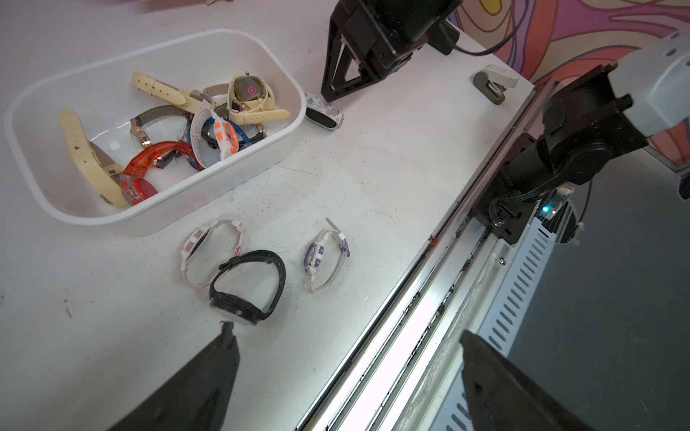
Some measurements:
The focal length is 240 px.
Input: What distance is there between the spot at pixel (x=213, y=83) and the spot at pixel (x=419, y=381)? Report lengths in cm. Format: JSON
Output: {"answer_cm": 41.7}
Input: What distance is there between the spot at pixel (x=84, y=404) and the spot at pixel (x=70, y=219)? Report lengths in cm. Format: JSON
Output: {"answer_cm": 14.0}
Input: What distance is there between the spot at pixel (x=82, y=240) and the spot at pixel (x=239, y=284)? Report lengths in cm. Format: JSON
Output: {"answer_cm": 15.7}
